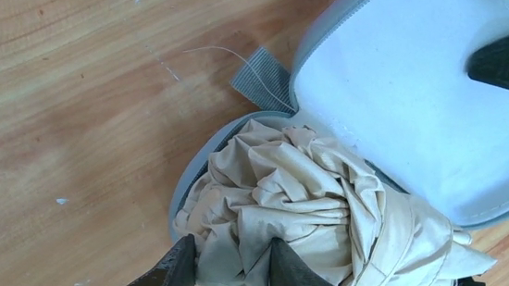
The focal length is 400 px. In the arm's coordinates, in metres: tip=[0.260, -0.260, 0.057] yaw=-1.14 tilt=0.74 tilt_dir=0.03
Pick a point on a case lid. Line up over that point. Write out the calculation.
Case lid: at (478, 148)
Spot straight below the gripper: (233, 245)
Gap right in the image ≈ 0.140 m
Gap up in the image ≈ 0.031 m
Image right, in the arm's axes = (cos(yaw), sin(yaw)) = (cos(-1.14), sin(-1.14)) = (0.418, -0.909)
Image up, in the arm's axes = (-sin(yaw), cos(yaw)) = (0.909, 0.418)
Move = gap right · image right + gap up · image up = 0.140 · (0.418, -0.909) + 0.031 · (0.909, 0.418) = (0.087, -0.114) m
Target = tip + move = (0.260, -0.260) + (0.087, -0.114) = (0.347, -0.374) m
Distance to move = √(0.087² + (-0.114)²) = 0.143 m
Already lined up (within 0.02 m)? 0.143 ≥ 0.02, so no
